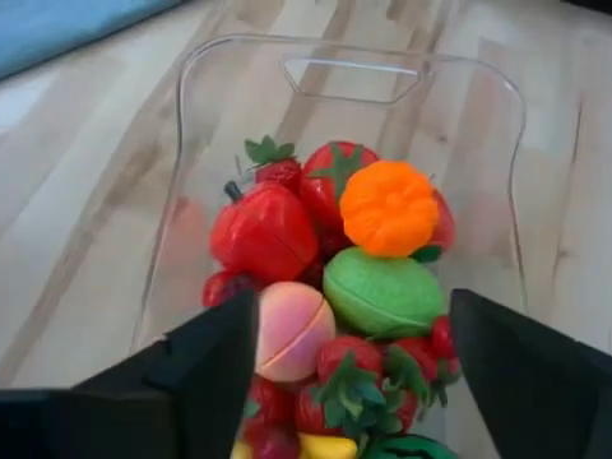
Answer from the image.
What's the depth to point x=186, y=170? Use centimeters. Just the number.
29.7

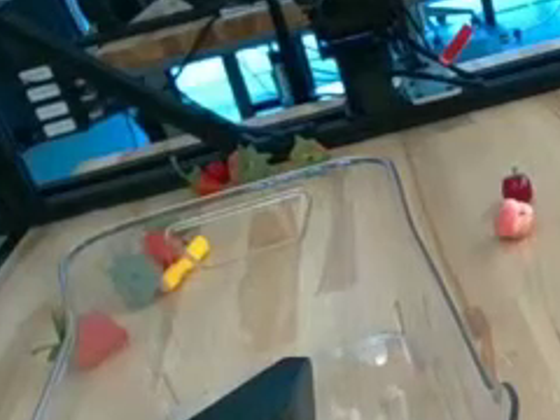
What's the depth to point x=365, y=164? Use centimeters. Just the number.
69.1

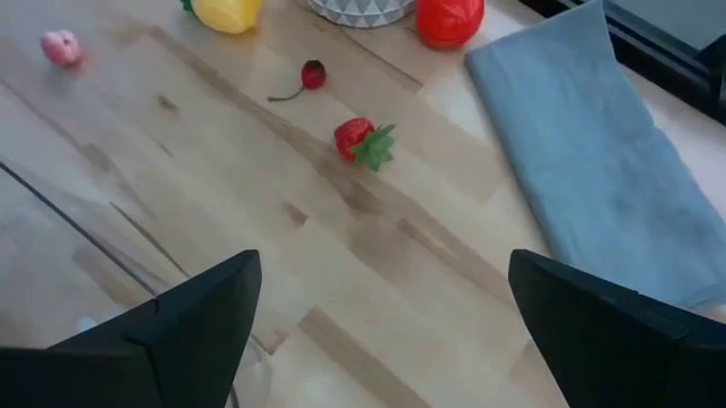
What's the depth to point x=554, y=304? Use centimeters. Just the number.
8.8

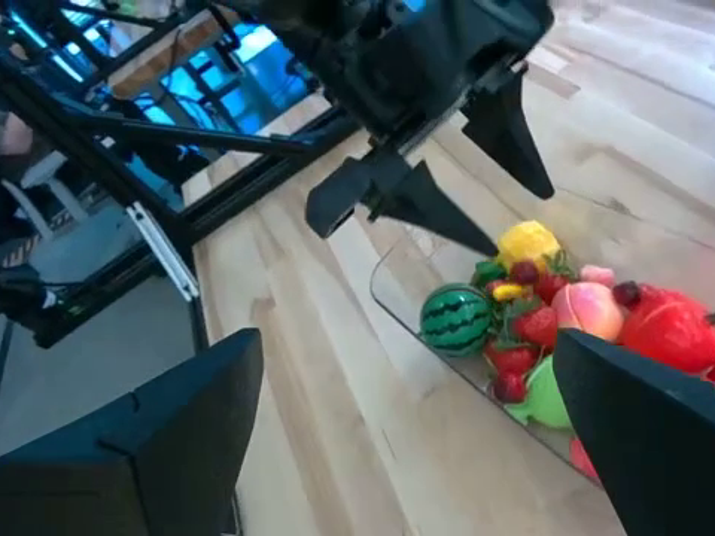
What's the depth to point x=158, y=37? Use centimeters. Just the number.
167.3

